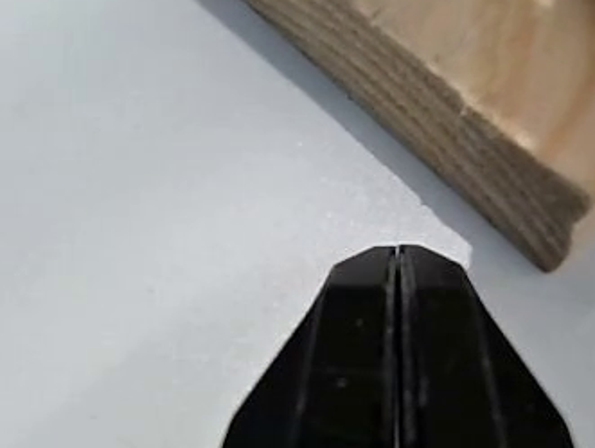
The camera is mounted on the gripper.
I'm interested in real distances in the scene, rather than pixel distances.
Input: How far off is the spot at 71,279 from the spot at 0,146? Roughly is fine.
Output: approximately 0.04 m
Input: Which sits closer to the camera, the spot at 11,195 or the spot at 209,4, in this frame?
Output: the spot at 11,195
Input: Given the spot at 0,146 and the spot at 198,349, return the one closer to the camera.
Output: the spot at 198,349
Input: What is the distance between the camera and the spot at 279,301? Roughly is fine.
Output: approximately 0.11 m
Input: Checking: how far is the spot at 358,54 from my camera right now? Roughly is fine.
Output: approximately 0.11 m
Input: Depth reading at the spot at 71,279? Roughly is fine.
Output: approximately 0.11 m
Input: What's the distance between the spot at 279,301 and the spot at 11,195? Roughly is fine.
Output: approximately 0.06 m
